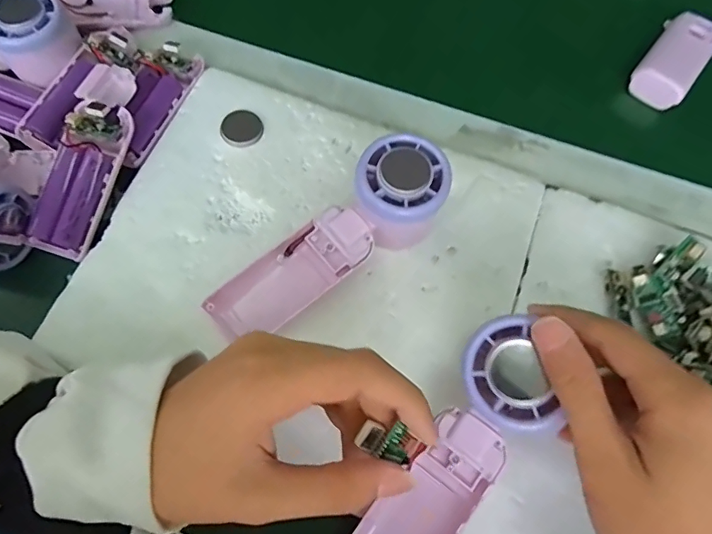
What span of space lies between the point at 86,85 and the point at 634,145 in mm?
856

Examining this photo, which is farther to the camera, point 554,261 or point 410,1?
point 410,1

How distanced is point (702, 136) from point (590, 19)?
26.6cm

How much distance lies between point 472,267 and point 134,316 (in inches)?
8.65

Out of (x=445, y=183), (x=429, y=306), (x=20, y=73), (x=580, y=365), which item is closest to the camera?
(x=580, y=365)

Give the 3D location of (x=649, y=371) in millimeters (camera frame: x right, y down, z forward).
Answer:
(123, 44, 206)

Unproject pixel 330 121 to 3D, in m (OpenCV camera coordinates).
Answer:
(-0.019, -0.110, 0.361)

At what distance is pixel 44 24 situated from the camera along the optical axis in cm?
32.1

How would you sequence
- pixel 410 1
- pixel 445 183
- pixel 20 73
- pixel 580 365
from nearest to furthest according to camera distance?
pixel 580 365 < pixel 445 183 < pixel 20 73 < pixel 410 1

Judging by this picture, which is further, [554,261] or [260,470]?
[554,261]

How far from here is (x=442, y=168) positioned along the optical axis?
285mm

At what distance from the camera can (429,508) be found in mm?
268

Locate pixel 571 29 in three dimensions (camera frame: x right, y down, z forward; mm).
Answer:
(343, -379, 779)

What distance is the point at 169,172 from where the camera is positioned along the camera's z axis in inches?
13.16

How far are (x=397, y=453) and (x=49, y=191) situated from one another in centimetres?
27.3

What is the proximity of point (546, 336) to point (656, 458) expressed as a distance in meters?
0.061

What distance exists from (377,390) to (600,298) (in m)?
0.201

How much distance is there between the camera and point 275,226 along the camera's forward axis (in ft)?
1.076

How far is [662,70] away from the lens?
38.3 cm

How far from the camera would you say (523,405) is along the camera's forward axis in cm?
23.2

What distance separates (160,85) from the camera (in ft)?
1.150

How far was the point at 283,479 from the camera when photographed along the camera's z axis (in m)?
0.193

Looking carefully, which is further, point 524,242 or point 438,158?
point 524,242
